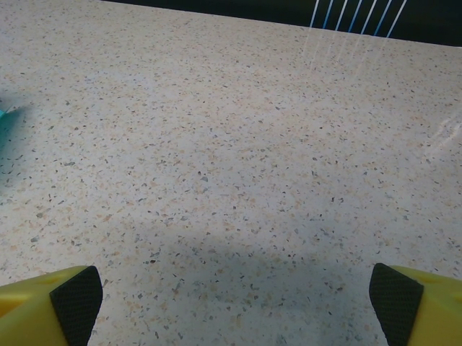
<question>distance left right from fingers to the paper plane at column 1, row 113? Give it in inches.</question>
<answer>left 7</answer>
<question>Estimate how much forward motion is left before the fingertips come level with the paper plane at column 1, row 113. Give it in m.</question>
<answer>0.15</answer>
